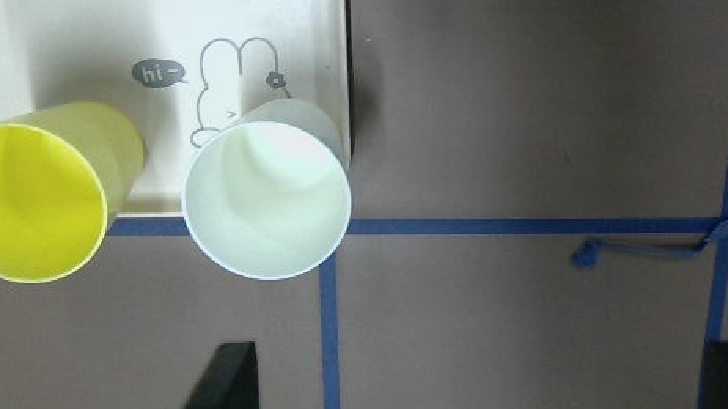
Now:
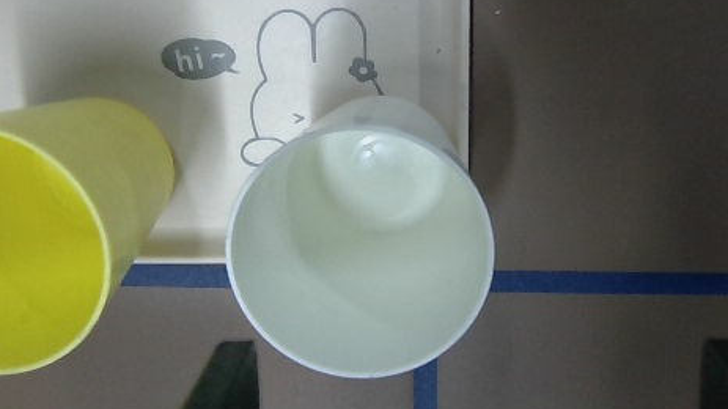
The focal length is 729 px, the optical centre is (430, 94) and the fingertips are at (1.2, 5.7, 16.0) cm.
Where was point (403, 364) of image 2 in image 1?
[300, 270]
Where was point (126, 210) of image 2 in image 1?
[114, 178]
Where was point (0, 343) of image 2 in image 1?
[32, 265]
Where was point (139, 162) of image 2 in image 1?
[120, 146]
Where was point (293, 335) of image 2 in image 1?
[229, 256]
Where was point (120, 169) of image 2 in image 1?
[110, 151]
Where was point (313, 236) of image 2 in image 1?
[242, 195]
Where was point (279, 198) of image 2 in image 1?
[217, 170]
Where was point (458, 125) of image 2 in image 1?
[342, 118]
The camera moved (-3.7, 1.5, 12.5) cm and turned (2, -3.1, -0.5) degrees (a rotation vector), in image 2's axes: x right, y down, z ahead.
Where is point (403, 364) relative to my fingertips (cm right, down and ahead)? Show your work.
Match in image 1: (300, 270)
Lens distortion: small
Corrected for the turn = (300, 270) rotated by (-2, 3.1, 0.5) degrees = (338, 295)
Parallax in y = 295 - 364 = -69 px
Pixels from centre = 295 - 94 = 201 px
Depth = (focal length × move down - pixels from centre × move ahead) / parallax = (729 × 1.5 - 201 × 12.5) / (-69) = (1093.5 - 2512.5) / (-69) = -1419 / (-69) = 20.6 cm
Right of the camera = (x - centre x) × depth / focal length = (403 - 430) × 20.6 / 729 = -0.8 cm
Down from the camera = (y - centre y) × depth / focal length = (364 - 94) × 20.6 / 729 = 7.6 cm
Offset = (right, down, depth) - fingertips = (-0.8, 7.6, 20.6) - (1.2, 5.7, 16.0) = (-2.0, 1.9, 4.6) cm
Between the fingers? no
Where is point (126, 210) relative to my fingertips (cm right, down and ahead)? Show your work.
Match in image 1: (114, 178)
Lens distortion: small
Corrected for the turn = (114, 178) rotated by (-2, 3.1, 0.5) degrees = (158, 199)
Parallax in x = 158 - 126 = 32 px
Pixels from centre = 158 - 430 = -272 px
Depth = (focal length × move right - pixels from centre × move ahead) / parallax = (729 × (-3.7) - (-272) × 12.5) / 32 = (-2697.3 - (-3400)) / 32 = 702.7 / 32 = 22.0 cm
Right of the camera = (x - centre x) × depth / focal length = (126 - 430) × 22.0 / 729 = -9.2 cm
Down from the camera = (y - centre y) × depth / focal length = (210 - 94) × 22.0 / 729 = 3.5 cm
Offset = (right, down, depth) - fingertips = (-9.2, 3.5, 22.0) - (1.2, 5.7, 16.0) = (-10.4, -2.2, 6.0) cm
Between the fingers? no
